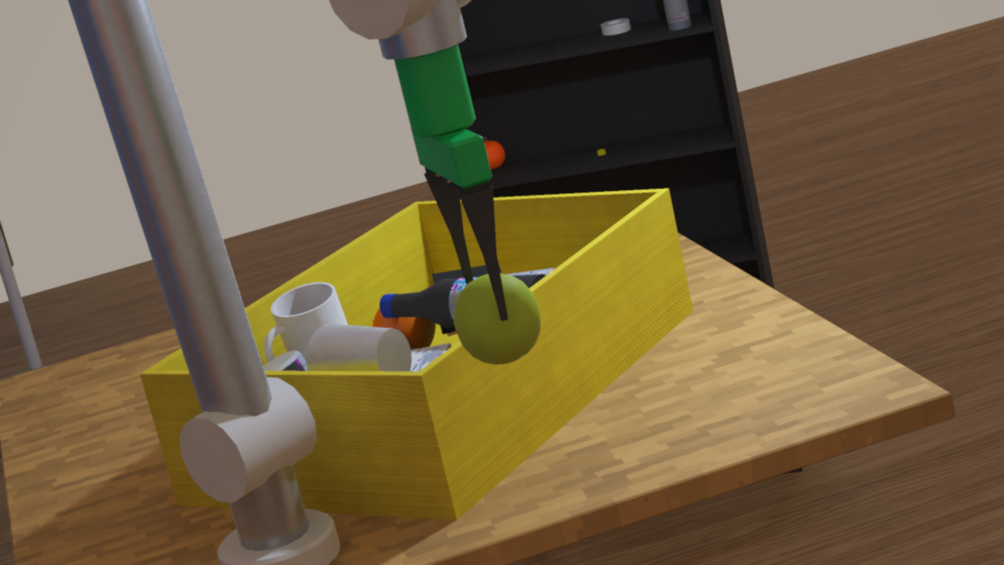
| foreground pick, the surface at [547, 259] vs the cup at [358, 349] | The cup at [358, 349]. |
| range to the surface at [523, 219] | 2.68m. |
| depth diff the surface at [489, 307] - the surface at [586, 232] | -0.88m. |
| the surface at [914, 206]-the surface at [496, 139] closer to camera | The surface at [496, 139]. |
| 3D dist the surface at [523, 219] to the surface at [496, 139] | 1.51m. |
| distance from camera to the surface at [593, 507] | 2.09m. |
